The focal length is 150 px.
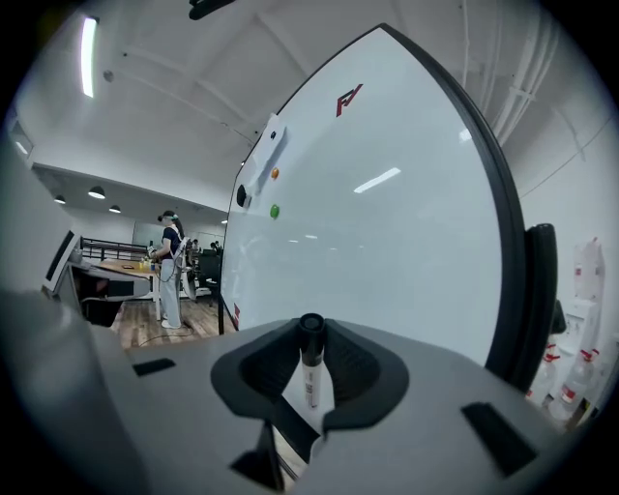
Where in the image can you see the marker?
[310,375]

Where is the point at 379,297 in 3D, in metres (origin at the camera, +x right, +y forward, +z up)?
(0.061, 0.124, -0.045)

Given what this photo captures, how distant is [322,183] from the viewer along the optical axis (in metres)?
0.207

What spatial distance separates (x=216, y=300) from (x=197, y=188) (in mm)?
2729

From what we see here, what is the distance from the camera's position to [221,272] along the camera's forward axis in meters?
0.992

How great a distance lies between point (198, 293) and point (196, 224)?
7.006ft

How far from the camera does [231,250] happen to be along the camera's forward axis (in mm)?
702

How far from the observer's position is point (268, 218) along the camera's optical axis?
35.0cm

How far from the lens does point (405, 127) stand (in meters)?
0.112

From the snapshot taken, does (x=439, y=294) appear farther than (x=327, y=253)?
No

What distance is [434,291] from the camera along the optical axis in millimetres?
90

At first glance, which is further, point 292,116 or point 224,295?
point 224,295

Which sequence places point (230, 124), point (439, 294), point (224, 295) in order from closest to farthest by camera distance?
1. point (439, 294)
2. point (224, 295)
3. point (230, 124)

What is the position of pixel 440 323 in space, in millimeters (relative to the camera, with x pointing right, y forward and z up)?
(95, 81, -56)

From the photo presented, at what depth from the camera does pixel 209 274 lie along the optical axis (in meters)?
3.067

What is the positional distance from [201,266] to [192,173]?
7.190ft

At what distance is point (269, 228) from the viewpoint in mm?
336

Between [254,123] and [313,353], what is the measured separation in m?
3.674
